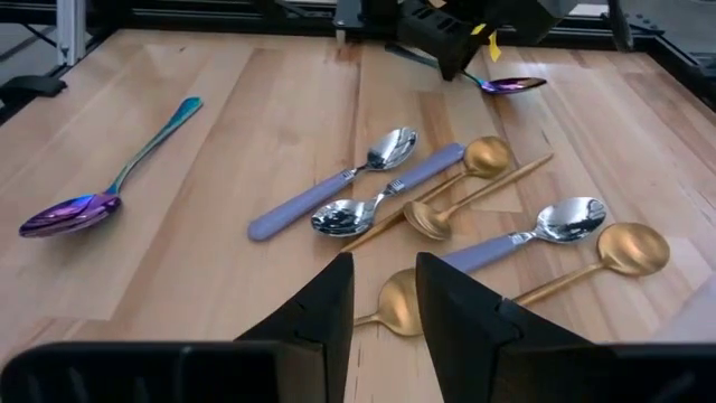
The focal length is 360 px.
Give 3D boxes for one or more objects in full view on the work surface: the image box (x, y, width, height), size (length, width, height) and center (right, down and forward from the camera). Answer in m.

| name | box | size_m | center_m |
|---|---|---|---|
| purple handled spoon | [247, 126, 171, 116] | [0.162, 0.024, 0.017] | [-0.013, -0.017, 0.285] |

